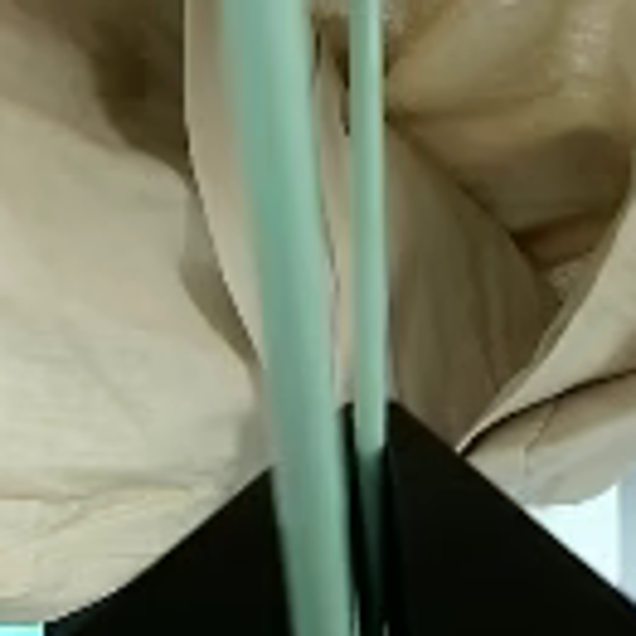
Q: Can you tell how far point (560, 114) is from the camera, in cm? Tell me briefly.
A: Somewhere near 32.3 cm.
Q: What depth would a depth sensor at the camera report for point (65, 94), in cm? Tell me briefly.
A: The camera is 29.7 cm from point (65, 94).
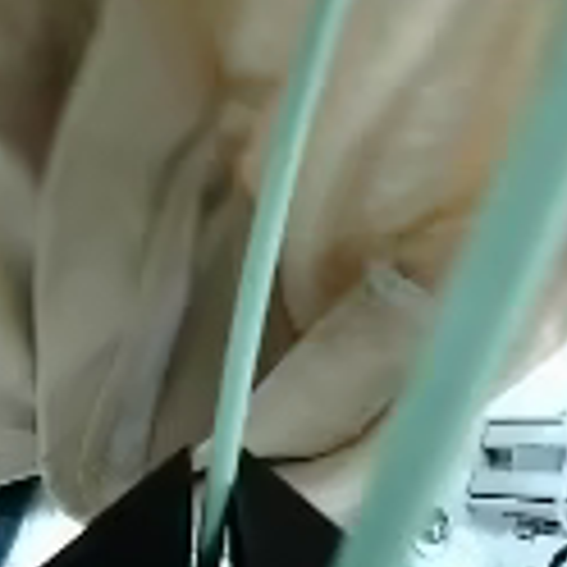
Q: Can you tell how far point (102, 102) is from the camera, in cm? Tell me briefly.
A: Somewhere near 33.9 cm.
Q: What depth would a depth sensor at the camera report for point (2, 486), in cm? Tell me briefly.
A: The camera is 32.3 cm from point (2, 486).
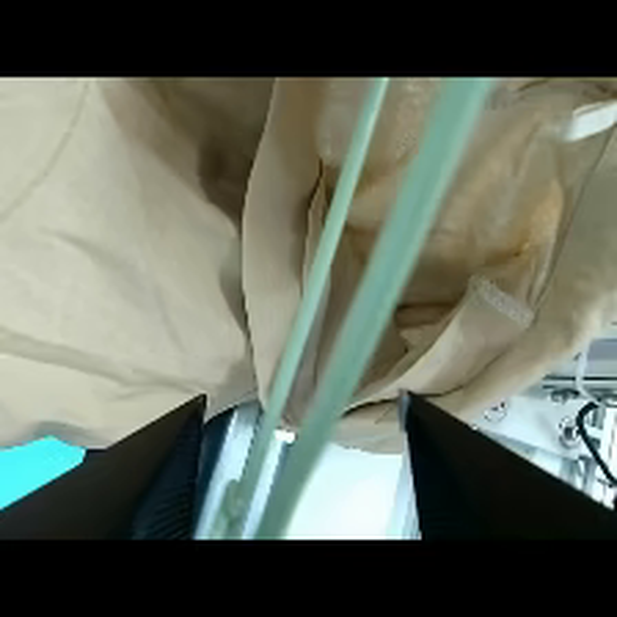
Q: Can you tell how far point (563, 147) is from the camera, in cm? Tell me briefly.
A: Somewhere near 31.6 cm.
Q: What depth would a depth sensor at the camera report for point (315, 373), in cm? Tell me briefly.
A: The camera is 32.4 cm from point (315, 373).
